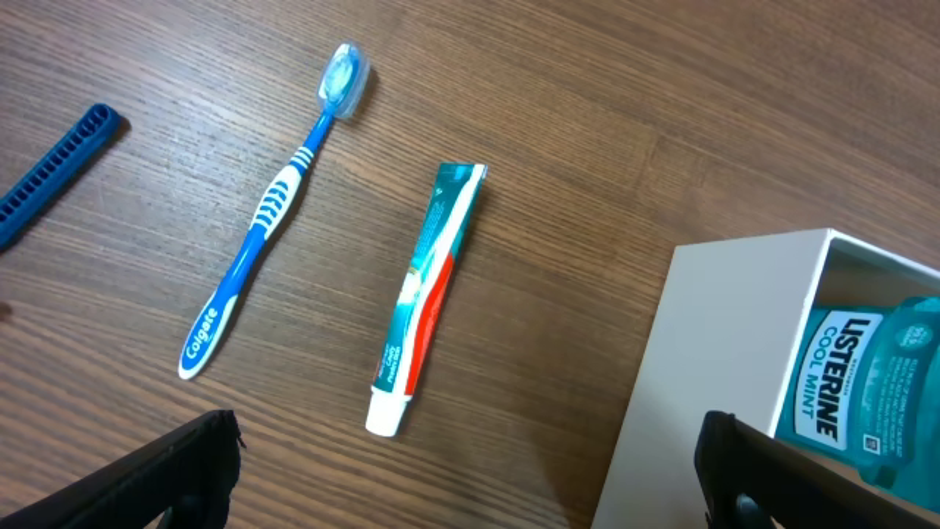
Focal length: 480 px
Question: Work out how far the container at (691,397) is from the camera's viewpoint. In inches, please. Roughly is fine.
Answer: 9 inches.

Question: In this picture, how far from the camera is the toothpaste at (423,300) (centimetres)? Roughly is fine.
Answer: 24 centimetres.

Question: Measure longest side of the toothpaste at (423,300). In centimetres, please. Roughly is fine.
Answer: 14 centimetres.

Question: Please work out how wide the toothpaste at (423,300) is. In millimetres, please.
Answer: 22 millimetres.

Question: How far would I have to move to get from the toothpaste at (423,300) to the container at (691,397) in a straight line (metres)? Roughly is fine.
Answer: 0.14 metres.

